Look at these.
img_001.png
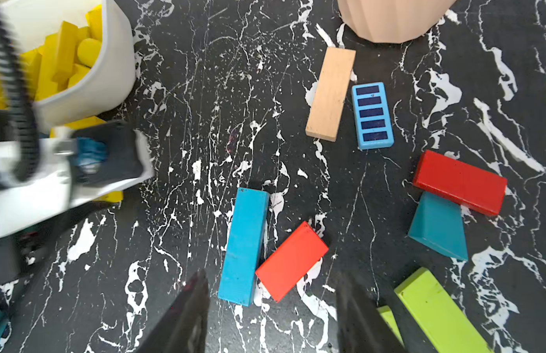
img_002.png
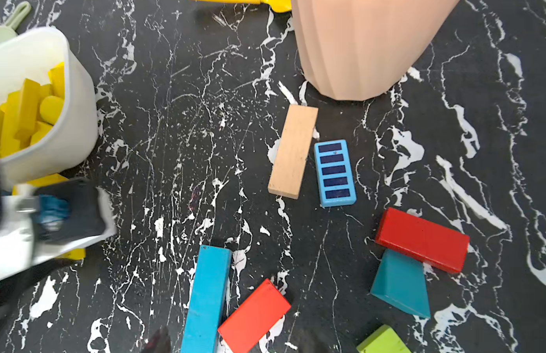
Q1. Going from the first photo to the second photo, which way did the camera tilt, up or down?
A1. up

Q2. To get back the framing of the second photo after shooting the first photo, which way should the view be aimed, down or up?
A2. up

